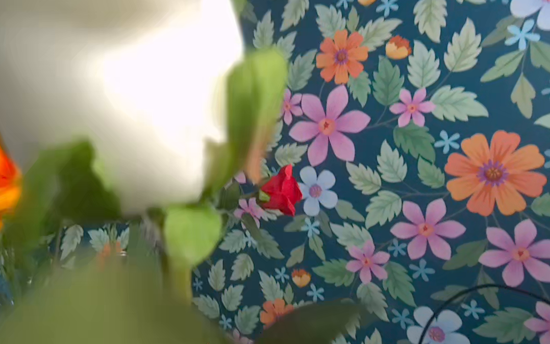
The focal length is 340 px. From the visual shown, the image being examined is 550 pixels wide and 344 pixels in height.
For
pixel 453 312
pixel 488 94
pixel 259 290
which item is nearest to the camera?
pixel 488 94

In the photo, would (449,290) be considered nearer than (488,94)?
No

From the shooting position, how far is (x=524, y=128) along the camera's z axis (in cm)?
57.0

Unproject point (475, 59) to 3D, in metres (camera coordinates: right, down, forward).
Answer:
(0.296, -0.159, 0.583)

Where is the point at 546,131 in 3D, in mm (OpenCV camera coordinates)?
(376, -53, 562)

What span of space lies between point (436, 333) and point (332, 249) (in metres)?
0.21

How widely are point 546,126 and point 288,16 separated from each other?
1.435ft

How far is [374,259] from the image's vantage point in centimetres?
66.0

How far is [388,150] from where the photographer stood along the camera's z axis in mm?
637

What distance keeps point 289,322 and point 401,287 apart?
603 mm

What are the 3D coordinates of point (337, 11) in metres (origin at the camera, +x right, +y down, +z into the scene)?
(0.105, -0.271, 0.647)

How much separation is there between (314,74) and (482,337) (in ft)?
1.62

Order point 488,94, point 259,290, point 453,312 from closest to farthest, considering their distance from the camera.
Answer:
point 488,94 → point 453,312 → point 259,290

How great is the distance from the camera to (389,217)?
646mm

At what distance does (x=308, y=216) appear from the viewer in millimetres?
697

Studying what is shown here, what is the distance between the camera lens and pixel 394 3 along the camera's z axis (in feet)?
2.02

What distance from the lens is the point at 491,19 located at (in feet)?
1.88

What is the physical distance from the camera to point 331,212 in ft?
2.23

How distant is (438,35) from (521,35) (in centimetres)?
10.3

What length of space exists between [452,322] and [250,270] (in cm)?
36.9

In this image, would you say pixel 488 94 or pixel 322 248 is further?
pixel 322 248

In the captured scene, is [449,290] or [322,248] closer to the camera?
[449,290]

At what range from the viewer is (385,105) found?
632 millimetres
